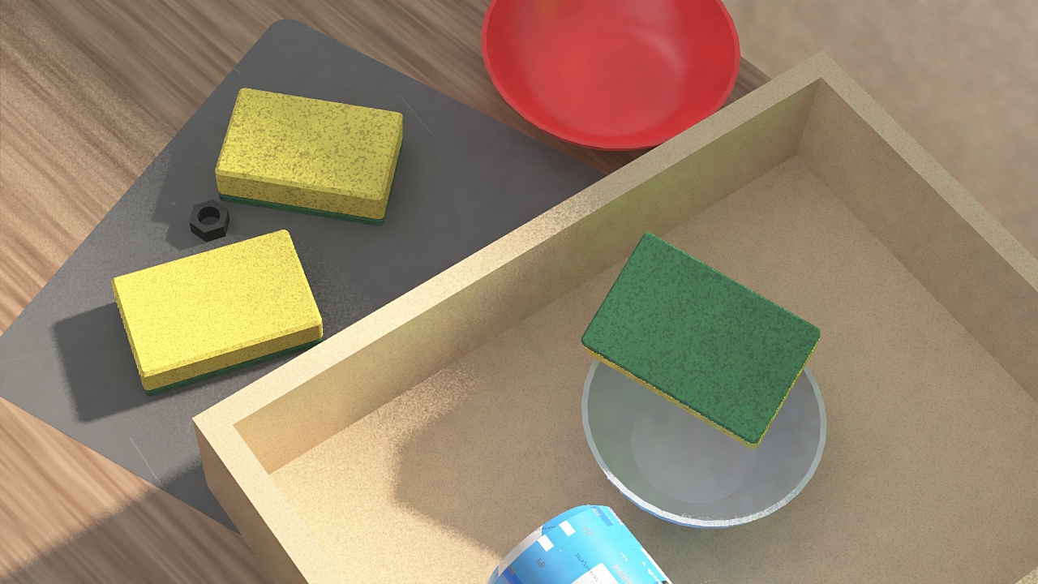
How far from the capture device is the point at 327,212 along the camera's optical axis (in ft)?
3.152

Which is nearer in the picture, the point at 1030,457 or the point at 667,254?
the point at 667,254

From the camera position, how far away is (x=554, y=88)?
1017mm

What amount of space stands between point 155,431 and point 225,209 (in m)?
0.135

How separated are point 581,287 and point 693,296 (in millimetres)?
118

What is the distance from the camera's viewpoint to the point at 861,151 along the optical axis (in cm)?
94.5

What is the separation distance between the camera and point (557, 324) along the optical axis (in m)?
0.934

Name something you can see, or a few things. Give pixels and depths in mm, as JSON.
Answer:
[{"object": "nut", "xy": [208, 212], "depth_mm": 958}, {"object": "bowl", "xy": [611, 66], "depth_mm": 1028}]

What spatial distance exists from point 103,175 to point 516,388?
26.7 cm

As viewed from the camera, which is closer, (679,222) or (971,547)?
(971,547)

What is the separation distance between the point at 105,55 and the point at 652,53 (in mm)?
324

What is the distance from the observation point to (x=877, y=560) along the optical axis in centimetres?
87.3

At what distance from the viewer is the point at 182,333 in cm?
89.4

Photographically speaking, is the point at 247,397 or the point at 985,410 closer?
the point at 247,397

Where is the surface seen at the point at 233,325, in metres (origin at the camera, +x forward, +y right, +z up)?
(0.898, -0.149, -0.018)

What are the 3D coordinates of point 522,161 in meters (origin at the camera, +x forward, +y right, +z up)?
(0.993, 0.002, 0.075)

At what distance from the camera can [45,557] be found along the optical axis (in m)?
0.852

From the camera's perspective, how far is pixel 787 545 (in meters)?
0.874
